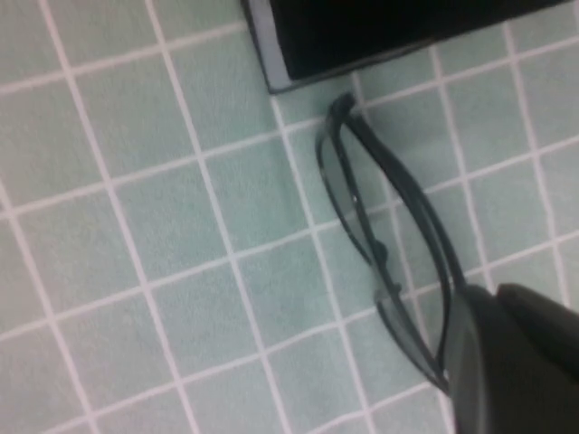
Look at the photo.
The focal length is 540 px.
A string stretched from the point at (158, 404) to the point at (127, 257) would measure three inches.
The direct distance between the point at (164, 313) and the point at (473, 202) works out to six inches.
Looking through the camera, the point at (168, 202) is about nine inches away.
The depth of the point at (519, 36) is eleven inches.
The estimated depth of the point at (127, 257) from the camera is nine inches.
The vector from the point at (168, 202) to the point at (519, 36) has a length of seven inches.
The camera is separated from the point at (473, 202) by eleven inches.
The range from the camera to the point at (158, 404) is ten inches.
